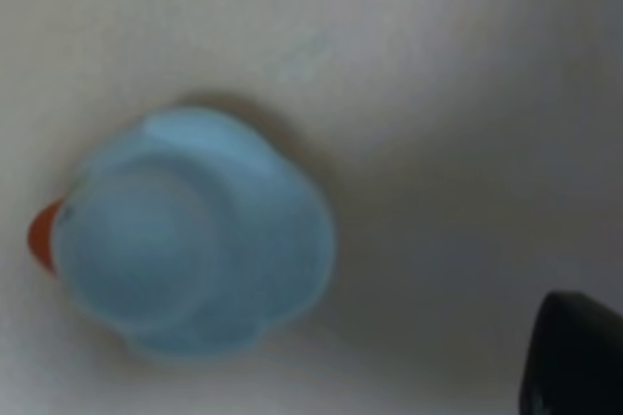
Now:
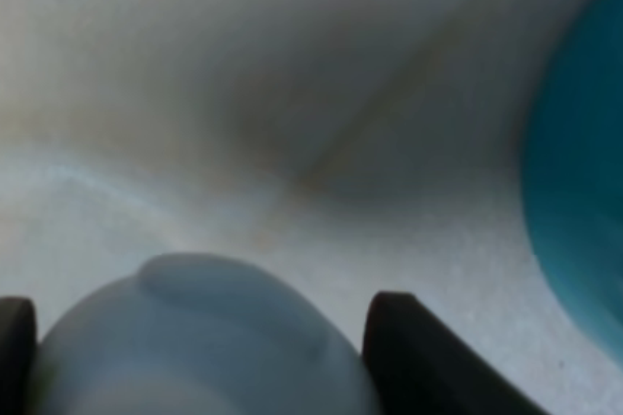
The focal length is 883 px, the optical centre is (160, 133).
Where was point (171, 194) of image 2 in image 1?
out of view
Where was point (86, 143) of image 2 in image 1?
out of view
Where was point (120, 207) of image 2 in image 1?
out of view
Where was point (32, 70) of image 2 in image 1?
out of view
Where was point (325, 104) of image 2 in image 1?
out of view
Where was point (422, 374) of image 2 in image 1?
on the gripper
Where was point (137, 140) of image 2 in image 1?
out of view
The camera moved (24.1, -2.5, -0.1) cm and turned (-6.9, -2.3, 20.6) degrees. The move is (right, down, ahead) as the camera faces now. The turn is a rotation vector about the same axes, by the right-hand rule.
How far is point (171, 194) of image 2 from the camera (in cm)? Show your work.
In image 1: out of view, so can't triangulate
Depth ≈ 19.6 cm
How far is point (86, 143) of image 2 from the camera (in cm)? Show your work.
In image 1: out of view, so can't triangulate
Depth ≈ 19.4 cm
